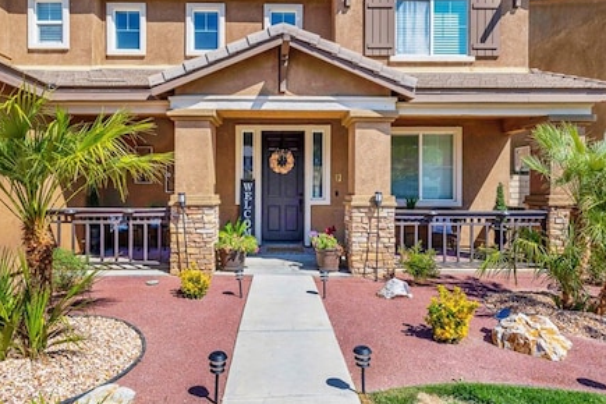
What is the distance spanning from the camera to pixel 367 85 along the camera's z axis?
8.44 m

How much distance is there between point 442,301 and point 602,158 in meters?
3.16

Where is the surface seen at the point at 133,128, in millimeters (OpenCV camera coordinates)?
(-2106, -906, 4985)

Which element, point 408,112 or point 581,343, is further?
point 408,112

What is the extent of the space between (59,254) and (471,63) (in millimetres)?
10541

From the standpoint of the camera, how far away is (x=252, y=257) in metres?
9.86

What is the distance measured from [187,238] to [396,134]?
21.1 feet

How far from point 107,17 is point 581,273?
1238 cm

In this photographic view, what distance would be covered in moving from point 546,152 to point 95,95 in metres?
8.63

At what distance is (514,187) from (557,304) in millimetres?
8379

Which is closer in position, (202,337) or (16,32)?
(202,337)

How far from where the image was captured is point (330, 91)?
8.39 m

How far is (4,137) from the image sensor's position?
436 centimetres

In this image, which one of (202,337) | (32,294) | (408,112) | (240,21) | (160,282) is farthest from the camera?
(240,21)

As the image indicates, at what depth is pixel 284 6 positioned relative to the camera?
11.5 metres

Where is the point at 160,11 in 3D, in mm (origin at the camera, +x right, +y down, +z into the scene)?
(-3963, -5290, 11224)

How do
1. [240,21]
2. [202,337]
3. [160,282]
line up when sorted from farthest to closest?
[240,21], [160,282], [202,337]

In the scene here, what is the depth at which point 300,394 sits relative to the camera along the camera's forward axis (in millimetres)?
4111

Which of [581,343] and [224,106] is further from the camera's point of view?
[224,106]

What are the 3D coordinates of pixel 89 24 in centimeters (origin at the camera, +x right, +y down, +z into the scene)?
(-571, -476, 1071)

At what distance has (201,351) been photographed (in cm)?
496

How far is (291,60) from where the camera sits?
826 centimetres

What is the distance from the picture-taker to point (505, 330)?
17.7 ft
